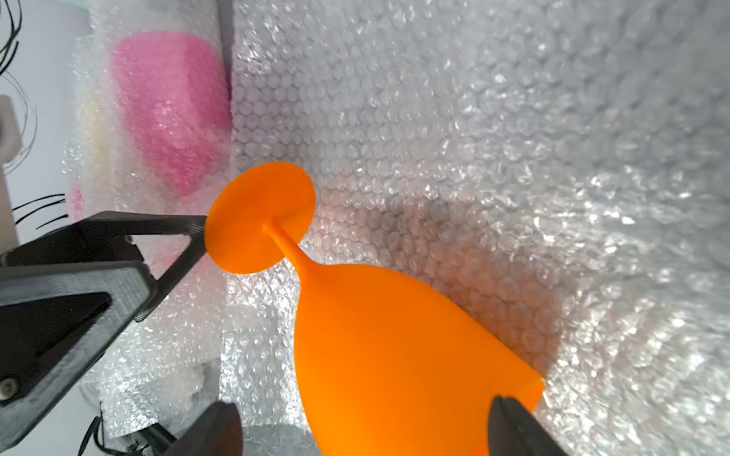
The depth of the surface at (670, 312) is 5.2 inches.
The distance between the lens and the surface at (380, 336) is 6.2 inches.
The surface at (64, 374) sits 6.4 inches from the camera.
